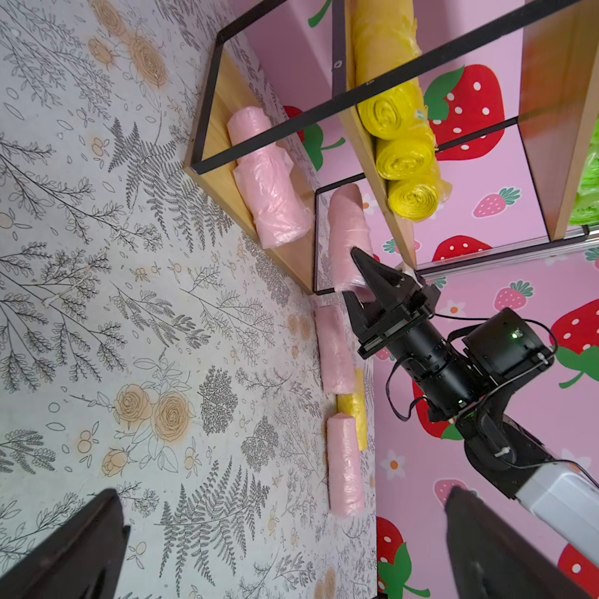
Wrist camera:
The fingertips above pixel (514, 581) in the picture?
Yes.
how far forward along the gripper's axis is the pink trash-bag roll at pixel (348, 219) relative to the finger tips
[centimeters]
35.6 cm.
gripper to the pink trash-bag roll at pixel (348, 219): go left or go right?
Right.
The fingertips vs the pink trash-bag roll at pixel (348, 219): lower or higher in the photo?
Lower.
